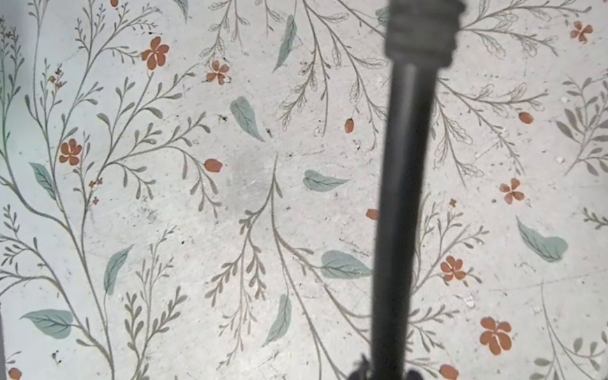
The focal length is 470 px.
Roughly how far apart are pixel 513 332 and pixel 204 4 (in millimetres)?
258

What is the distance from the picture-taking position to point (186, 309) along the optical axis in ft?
0.946

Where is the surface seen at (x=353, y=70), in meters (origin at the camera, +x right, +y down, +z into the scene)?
(0.030, -0.066, 0.272)

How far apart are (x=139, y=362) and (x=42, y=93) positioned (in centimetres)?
17.5

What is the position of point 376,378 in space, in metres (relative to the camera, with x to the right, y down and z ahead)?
(0.013, 0.029, 0.083)

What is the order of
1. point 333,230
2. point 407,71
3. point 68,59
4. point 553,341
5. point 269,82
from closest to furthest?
point 407,71 < point 553,341 < point 333,230 < point 269,82 < point 68,59

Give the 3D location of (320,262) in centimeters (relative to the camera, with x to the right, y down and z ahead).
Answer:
(1.1, 3.6, 26.7)

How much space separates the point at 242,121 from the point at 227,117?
1.0cm

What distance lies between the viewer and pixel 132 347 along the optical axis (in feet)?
0.971

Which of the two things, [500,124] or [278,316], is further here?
[278,316]

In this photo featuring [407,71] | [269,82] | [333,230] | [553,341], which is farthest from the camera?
[269,82]

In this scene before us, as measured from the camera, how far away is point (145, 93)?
12.38 inches

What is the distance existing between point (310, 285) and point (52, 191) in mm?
175

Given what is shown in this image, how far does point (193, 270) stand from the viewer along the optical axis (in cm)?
29.0

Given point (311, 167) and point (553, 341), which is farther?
point (311, 167)

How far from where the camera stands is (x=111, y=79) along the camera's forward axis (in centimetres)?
32.4

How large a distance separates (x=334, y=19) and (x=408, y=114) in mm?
232

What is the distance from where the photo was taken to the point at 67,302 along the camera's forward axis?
12.34 inches

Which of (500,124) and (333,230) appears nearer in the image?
(500,124)

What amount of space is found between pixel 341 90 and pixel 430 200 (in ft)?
0.260

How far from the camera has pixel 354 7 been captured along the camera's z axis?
27.6cm

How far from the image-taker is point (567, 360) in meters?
0.222

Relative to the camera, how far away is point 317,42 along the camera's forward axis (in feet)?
0.923
